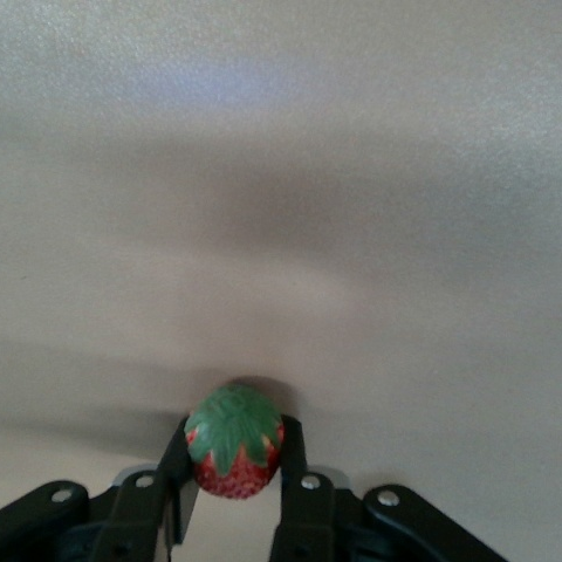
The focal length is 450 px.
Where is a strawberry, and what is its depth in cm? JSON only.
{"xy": [234, 430], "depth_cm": 12.8}
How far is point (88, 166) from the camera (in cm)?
12.6
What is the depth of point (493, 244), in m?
0.136
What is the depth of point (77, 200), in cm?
12.9
